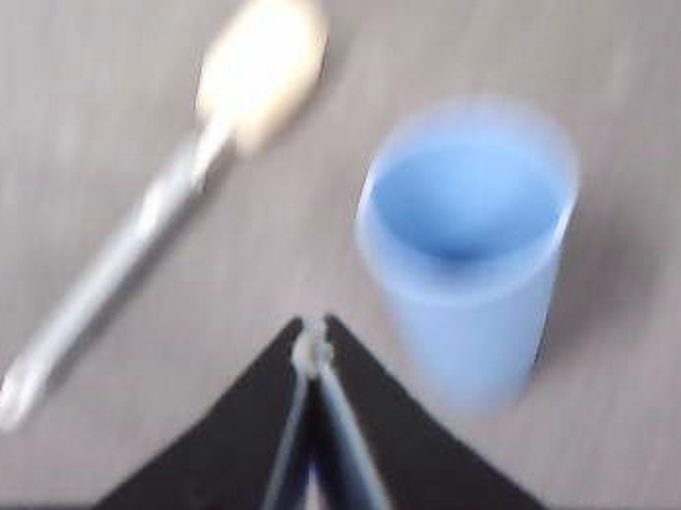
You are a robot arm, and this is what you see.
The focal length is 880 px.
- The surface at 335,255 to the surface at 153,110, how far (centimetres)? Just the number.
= 17.5
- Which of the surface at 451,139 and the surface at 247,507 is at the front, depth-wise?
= surface at 247,507
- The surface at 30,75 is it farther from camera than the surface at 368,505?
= yes
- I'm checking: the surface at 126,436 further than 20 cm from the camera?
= yes
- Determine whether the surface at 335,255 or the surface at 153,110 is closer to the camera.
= surface at 335,255
